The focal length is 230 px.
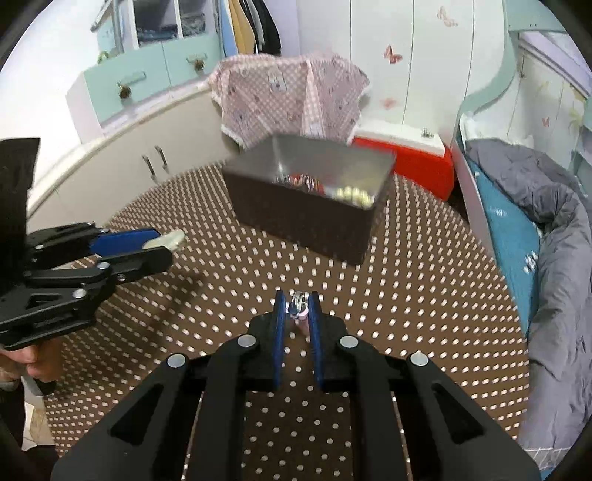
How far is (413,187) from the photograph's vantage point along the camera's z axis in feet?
0.88

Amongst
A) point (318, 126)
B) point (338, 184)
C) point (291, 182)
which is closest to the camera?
point (338, 184)

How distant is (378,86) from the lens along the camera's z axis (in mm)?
1184

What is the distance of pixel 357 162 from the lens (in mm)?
220

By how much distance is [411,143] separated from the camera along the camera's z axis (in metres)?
1.11

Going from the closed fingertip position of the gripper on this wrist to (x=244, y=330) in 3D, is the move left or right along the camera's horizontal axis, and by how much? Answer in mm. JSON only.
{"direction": "left", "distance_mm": 40}

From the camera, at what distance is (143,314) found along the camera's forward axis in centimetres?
17.1

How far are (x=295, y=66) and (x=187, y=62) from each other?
515mm

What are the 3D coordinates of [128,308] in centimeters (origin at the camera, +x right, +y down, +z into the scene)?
(-16.5, 6.6, 17.5)

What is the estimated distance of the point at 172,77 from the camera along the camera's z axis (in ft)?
2.29

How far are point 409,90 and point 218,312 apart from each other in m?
1.61

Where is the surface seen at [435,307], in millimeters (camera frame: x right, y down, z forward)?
(117, 56, 160)

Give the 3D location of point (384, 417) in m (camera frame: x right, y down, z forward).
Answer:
(0.024, 0.046, 0.043)

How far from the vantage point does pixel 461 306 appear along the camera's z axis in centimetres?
15.5

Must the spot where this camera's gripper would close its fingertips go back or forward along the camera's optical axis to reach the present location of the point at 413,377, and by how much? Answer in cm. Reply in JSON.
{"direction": "back", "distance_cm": 7.2}

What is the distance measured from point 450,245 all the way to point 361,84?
1.30 meters

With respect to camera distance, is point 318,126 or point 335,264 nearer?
point 335,264

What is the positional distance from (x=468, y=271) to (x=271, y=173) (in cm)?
24.6

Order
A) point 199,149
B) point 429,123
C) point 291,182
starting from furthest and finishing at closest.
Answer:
1. point 429,123
2. point 199,149
3. point 291,182

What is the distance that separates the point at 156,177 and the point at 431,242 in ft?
2.96

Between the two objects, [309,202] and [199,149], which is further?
[199,149]

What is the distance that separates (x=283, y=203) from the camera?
18.5 centimetres

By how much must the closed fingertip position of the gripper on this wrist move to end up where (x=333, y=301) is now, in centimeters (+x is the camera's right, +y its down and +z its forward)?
(2.9, 1.1, 4.6)

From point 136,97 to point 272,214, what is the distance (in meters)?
0.89

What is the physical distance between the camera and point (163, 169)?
0.77m

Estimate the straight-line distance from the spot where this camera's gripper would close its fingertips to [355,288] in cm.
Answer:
7.1
